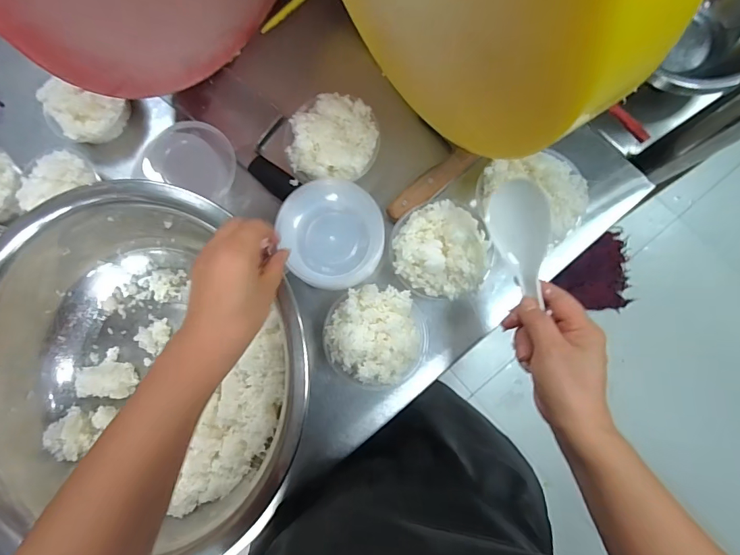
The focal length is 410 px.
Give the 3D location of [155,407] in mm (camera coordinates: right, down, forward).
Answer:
(-150, 91, 274)

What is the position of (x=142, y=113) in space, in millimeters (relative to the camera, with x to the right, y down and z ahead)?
(-318, -229, 544)

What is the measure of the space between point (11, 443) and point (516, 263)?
572 mm

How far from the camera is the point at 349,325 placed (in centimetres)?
45.7

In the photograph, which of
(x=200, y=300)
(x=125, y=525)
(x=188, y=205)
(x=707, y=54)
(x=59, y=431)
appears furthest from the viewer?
(x=707, y=54)

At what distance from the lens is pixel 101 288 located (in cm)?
49.4

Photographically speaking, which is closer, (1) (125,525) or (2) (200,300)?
(1) (125,525)

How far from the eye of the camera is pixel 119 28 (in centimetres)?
38.2

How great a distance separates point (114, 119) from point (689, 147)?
0.685 metres

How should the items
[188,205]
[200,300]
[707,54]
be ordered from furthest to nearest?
1. [707,54]
2. [188,205]
3. [200,300]

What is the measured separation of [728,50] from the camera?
55.3 cm

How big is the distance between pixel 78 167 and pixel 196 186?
0.155m

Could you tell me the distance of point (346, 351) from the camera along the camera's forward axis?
0.449 metres

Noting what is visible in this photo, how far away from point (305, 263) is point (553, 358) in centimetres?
27.1

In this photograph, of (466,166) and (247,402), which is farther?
(466,166)

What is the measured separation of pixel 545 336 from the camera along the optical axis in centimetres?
36.1

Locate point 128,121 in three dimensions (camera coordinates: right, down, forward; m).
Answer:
(-0.335, -0.216, 0.539)

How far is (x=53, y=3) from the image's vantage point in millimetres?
320

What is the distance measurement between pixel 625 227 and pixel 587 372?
1099 millimetres

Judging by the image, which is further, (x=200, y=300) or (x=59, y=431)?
(x=59, y=431)

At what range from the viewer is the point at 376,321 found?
46.4 centimetres

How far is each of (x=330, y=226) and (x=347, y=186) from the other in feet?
0.174

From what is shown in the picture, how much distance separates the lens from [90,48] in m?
0.369
